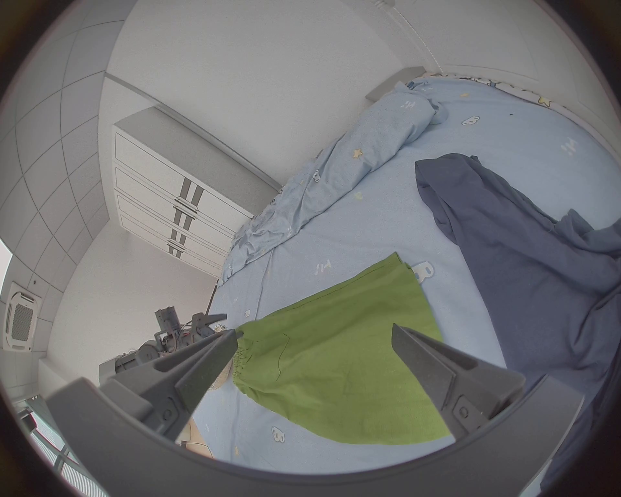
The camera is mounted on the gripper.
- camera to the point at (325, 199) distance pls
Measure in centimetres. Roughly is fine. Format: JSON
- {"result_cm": 54}
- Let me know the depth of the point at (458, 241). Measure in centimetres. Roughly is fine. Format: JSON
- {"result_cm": 20}
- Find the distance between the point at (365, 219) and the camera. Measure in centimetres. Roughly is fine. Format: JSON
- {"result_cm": 39}
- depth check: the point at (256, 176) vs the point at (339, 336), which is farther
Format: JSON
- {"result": "point at (256, 176)"}
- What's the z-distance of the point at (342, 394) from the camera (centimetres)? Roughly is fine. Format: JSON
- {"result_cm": 21}
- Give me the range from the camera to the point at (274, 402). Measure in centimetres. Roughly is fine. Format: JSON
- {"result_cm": 27}
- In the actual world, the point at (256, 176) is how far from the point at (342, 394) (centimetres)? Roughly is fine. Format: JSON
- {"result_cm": 176}
